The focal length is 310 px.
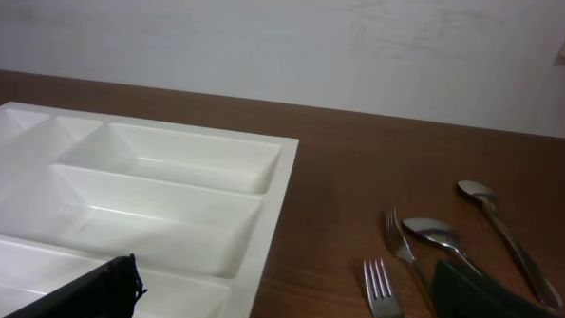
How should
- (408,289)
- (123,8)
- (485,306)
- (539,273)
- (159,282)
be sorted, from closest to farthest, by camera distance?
(485,306), (159,282), (408,289), (539,273), (123,8)

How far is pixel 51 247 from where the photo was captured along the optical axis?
0.247 meters

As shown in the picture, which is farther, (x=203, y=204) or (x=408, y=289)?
(x=203, y=204)

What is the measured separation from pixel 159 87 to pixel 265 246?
524 millimetres

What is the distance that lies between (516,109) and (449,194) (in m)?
0.289

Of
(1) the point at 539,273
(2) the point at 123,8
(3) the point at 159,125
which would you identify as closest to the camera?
(1) the point at 539,273

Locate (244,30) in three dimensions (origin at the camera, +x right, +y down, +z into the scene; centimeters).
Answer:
(-7.0, -23.8, 57.2)

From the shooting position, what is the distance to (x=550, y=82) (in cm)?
52.3

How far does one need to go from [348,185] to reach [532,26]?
1.319 feet

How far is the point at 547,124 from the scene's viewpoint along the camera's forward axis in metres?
0.562

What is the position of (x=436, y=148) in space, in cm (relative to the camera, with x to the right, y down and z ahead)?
(25.3, -1.7, 50.6)

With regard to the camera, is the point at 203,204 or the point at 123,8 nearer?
the point at 203,204

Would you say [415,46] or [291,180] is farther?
[415,46]

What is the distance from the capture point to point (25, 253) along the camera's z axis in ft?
0.817

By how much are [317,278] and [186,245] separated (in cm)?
13.3

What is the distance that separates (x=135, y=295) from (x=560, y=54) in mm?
674

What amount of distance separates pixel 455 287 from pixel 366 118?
0.533m

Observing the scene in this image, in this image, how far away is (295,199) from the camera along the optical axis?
37.8cm

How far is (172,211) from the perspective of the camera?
1.096 ft

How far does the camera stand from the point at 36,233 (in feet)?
1.011

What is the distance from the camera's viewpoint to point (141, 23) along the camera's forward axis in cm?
59.8

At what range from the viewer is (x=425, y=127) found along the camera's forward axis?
56.9cm

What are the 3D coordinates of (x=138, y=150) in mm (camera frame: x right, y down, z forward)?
(-203, -12, 432)
